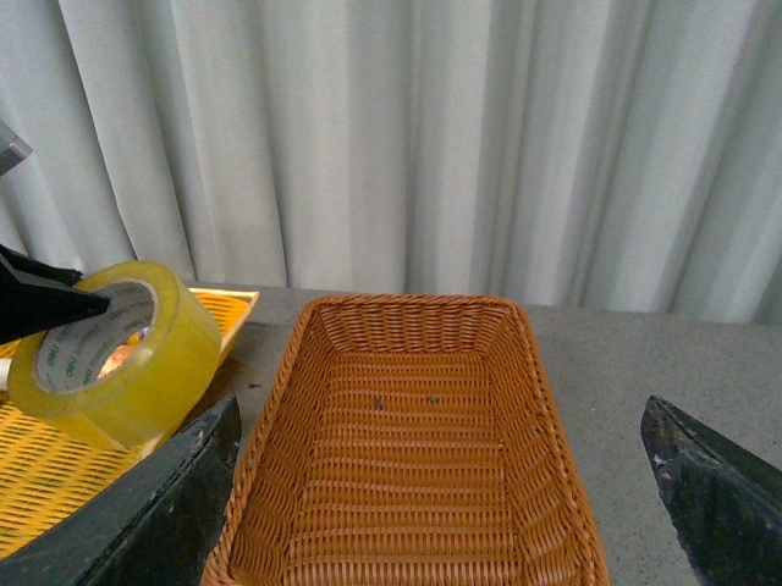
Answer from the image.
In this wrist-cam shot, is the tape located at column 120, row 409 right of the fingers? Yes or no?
no

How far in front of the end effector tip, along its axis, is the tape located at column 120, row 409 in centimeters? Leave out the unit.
11.0

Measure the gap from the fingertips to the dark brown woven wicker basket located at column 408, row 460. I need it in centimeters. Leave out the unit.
33.1

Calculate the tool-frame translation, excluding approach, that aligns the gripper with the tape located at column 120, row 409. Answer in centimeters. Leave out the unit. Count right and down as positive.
-14.7, 10.3

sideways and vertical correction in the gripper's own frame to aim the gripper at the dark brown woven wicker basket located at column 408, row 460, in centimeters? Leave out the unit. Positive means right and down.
0.6, 25.5

